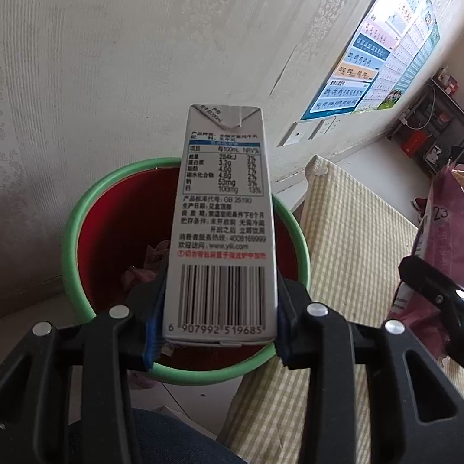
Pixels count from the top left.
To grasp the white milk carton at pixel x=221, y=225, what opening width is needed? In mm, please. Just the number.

38

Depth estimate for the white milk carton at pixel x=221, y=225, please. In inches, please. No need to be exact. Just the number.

4

